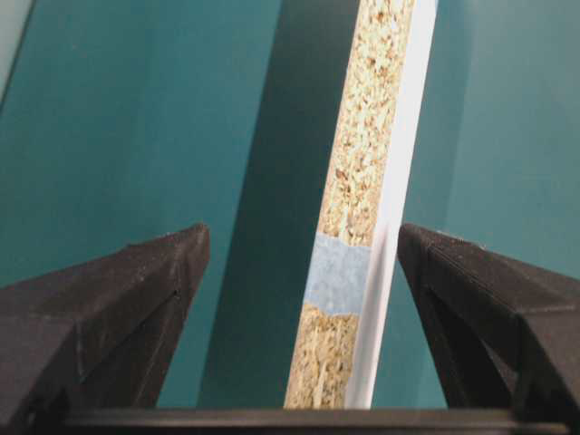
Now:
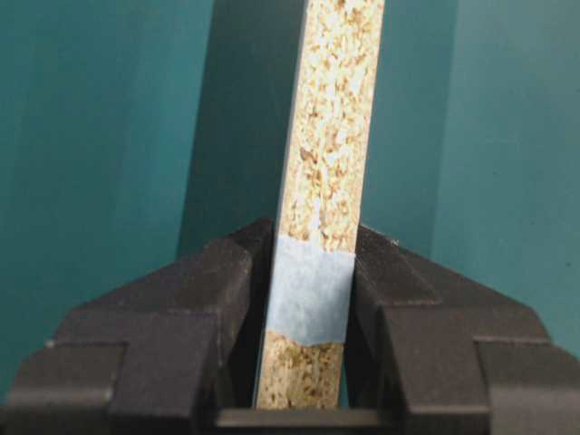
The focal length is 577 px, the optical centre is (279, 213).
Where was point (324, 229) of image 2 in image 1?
[350, 229]
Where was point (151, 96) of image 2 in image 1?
[210, 126]
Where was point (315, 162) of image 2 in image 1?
[347, 179]
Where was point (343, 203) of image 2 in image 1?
[366, 209]
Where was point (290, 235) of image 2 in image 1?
[324, 232]
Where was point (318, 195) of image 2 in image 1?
[347, 203]
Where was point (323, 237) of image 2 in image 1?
[349, 235]
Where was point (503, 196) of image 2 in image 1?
[498, 220]
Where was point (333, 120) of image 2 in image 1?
[362, 148]
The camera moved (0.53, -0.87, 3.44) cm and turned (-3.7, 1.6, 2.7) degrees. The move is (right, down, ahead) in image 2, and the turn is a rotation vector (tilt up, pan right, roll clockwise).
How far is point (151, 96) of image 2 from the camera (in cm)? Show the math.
In image 1: (210, 126)
Lens distortion: small
Corrected for the turn = (210, 126) rotated by (3.7, -1.6, -2.7) degrees = (188, 91)
Parallax in x = 188 − 151 = 37 px
Pixels from centre = 188 − 279 = -91 px
Depth = (focal length × move right − pixels from centre × move ahead) / parallax = (577 × 0.53 − (-91) × 3.44) / 37 = (305.81 − (-313.04)) / 37 = 618.85 / 37 = 16.7 cm
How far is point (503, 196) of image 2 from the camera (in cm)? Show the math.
In image 1: (498, 220)
Lens distortion: small
Corrected for the turn = (498, 220) rotated by (3.7, -1.6, -2.7) degrees = (479, 173)
Parallax in x = 479 − 503 = -24 px
Pixels from centre = 479 − 279 = 200 px
Depth = (focal length × move right − pixels from centre × move ahead) / parallax = (577 × 0.53 − 200 × 3.44) / (-24) = (305.81 − 688) / (-24) = -382.19 / (-24) = 15.9 cm
